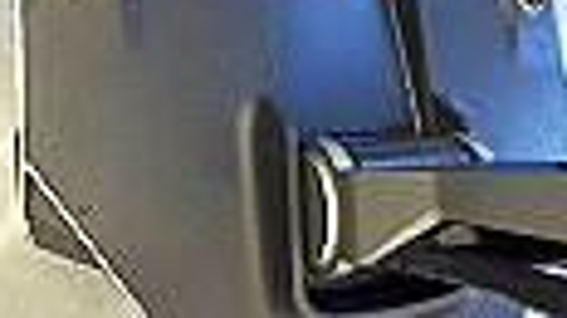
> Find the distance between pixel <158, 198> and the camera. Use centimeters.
39.6
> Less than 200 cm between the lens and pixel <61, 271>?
Yep
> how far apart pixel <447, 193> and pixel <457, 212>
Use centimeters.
1.4
